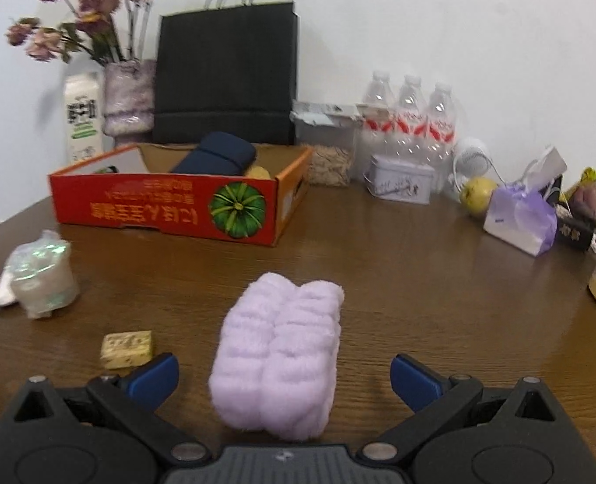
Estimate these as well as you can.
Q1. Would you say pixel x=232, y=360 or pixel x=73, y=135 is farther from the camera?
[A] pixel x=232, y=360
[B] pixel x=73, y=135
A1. B

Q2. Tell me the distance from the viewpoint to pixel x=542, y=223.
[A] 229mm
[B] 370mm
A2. B

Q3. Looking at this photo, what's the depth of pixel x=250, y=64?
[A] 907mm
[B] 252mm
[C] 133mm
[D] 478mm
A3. D

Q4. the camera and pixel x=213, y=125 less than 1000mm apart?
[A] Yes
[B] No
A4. A

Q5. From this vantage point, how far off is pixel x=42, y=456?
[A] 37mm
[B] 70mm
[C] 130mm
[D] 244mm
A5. A

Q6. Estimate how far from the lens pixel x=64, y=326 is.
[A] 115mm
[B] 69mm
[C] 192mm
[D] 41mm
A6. C

